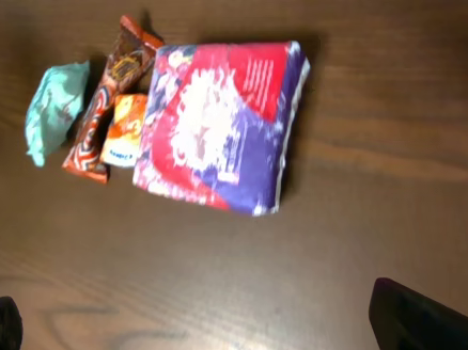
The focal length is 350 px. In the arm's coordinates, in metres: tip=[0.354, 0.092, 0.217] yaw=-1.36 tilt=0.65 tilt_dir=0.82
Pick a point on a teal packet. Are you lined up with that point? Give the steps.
Teal packet: at (56, 106)
Where the gripper would land if lowered vertically: (290, 254)
Gap right in the picture ≈ -0.231 m
Gap up in the picture ≈ 0.150 m
Picture right, in the arm's axes = (cos(yaw), sin(yaw)) = (cos(-1.36), sin(-1.36)) = (0.209, -0.978)
Picture up, in the arm's axes = (-sin(yaw), cos(yaw)) = (0.978, 0.209)
Move = gap right * picture right + gap up * picture up = -0.231 * (0.209, -0.978) + 0.150 * (0.978, 0.209) = (0.098, 0.257) m
New position = tip + move = (0.354, 0.092) + (0.098, 0.257) = (0.452, 0.349) m
Length of the move = sqrt(0.098^2 + 0.257^2) = 0.275 m
Lined up (within 0.02 m)? 0.275 >= 0.02, so no
